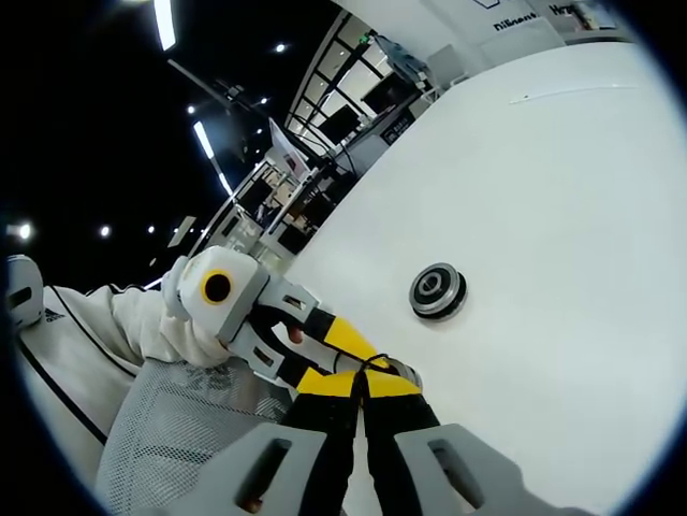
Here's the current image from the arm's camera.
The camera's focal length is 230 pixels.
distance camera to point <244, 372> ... 0.9ft.
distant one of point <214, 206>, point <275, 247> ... Point <214, 206>.
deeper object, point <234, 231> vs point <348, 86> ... Point <234, 231>.
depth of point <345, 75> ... 9.7ft.
